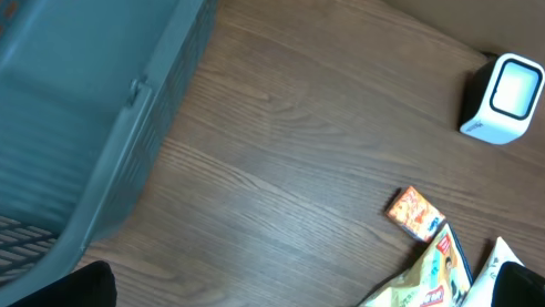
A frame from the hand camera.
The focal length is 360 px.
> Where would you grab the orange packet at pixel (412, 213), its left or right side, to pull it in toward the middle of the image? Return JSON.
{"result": "left"}
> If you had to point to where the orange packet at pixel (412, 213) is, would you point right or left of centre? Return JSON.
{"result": "right"}
